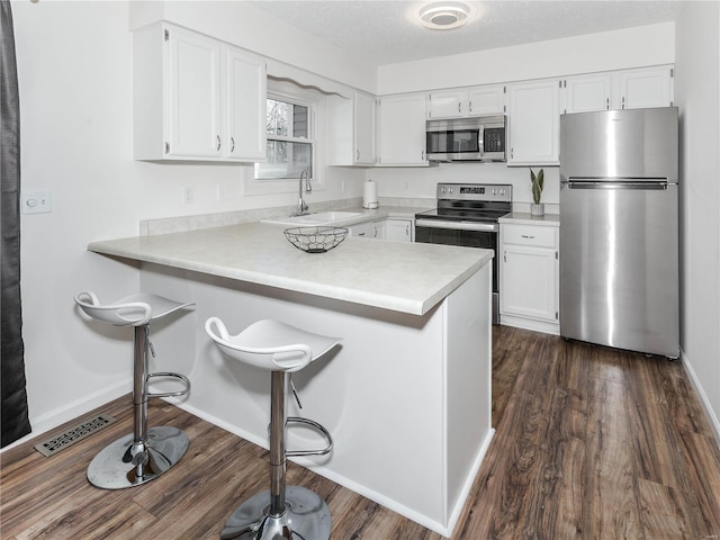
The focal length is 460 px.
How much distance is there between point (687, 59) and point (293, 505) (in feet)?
11.3

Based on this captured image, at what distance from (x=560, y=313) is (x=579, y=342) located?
27 centimetres

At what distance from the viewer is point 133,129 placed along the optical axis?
2.63m

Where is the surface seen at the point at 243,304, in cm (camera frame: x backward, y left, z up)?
(-215, 54, -16)

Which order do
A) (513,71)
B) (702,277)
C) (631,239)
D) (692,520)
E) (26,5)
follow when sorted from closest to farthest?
(692,520) → (26,5) → (702,277) → (631,239) → (513,71)

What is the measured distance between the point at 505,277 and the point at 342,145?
1.92 m

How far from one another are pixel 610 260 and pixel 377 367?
2.34 meters

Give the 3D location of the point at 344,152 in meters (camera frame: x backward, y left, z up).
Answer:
(-4.36, 0.14, 1.11)

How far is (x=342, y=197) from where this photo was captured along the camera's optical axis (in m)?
4.66

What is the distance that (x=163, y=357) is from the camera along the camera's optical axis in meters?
2.61

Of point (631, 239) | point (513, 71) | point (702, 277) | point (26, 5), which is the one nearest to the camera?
point (26, 5)

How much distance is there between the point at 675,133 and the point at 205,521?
3.44 meters

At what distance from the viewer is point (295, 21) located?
3311 millimetres

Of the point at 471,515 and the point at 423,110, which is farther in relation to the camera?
the point at 423,110

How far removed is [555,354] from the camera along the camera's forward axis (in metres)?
3.32

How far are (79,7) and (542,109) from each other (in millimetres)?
3327

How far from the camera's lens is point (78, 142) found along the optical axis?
2367 millimetres

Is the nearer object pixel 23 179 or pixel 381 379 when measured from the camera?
pixel 381 379

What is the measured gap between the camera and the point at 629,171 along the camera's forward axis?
10.3 feet

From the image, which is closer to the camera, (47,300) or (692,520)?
(692,520)

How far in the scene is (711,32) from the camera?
235 cm

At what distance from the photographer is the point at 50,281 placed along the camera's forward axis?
2.33 meters

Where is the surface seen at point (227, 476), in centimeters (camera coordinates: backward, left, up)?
(-199, 57, -89)
